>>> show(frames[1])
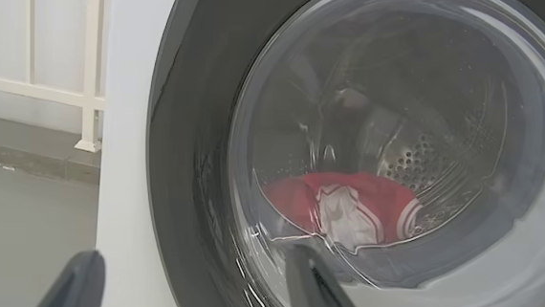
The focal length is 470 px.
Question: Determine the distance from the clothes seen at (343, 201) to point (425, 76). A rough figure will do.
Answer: About 184 mm apart.

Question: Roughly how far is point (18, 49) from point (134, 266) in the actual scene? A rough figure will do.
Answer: Best guess: 871 mm.

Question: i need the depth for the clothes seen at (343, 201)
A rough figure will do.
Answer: Somewhere near 593 mm.

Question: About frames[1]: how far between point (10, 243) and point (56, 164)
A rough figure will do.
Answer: Best guess: 292 mm.

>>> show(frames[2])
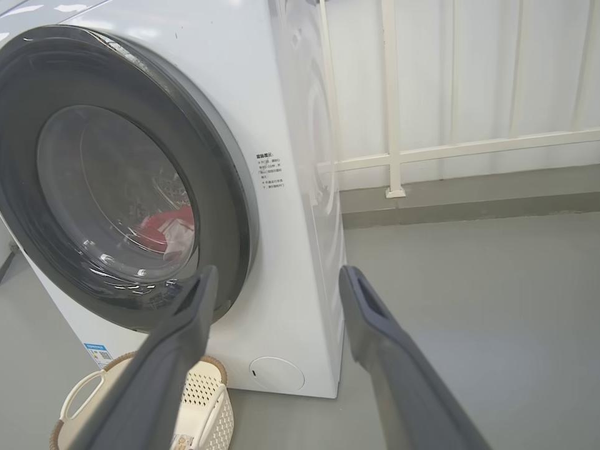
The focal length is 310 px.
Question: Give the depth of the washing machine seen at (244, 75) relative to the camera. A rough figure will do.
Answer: Somewhere near 322 mm.

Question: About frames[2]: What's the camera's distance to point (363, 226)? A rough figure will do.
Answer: Close to 1138 mm.

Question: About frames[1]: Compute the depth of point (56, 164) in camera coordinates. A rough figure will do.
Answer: Close to 1160 mm.

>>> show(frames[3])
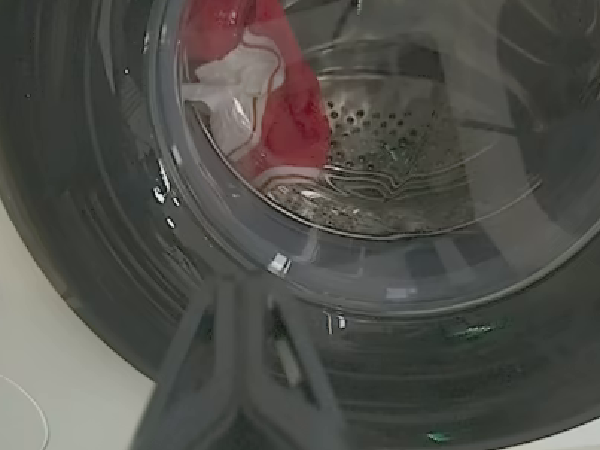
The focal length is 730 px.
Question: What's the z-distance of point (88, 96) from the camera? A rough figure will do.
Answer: The camera is 379 mm from point (88, 96).

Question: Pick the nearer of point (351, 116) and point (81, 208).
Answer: The closer one is point (81, 208).

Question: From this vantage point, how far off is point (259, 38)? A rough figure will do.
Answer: It's about 497 mm away.

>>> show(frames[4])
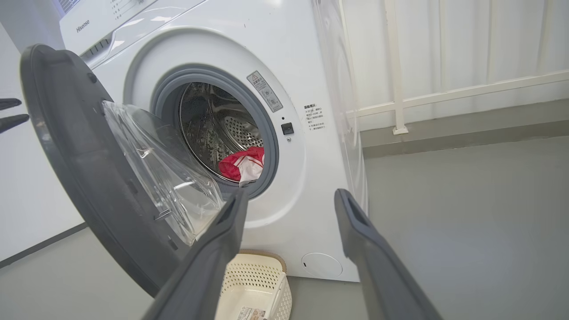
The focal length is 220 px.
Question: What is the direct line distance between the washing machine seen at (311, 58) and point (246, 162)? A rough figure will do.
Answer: That's roughly 357 mm.

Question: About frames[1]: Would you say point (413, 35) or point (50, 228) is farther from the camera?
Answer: It would be point (50, 228).

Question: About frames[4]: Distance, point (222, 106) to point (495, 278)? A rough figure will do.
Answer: Close to 852 mm.

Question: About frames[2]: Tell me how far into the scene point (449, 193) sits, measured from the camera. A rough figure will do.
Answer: It's about 1113 mm away.

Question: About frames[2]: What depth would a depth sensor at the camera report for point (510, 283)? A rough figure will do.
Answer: Around 784 mm.

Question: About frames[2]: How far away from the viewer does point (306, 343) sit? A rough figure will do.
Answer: Its depth is about 477 mm.

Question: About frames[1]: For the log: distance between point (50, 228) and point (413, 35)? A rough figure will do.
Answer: Best guess: 880 mm.

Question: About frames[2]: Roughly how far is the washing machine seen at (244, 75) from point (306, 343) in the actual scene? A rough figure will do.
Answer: My estimate is 387 mm.

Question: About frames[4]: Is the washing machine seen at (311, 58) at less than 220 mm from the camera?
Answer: no

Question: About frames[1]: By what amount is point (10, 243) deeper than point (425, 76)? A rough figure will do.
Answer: I'd say 437 mm.

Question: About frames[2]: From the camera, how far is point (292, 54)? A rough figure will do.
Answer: 363 mm or so.

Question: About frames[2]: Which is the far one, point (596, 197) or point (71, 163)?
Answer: Point (596, 197) lies farther out.

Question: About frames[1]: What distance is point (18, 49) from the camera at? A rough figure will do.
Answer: 1119 mm or so.

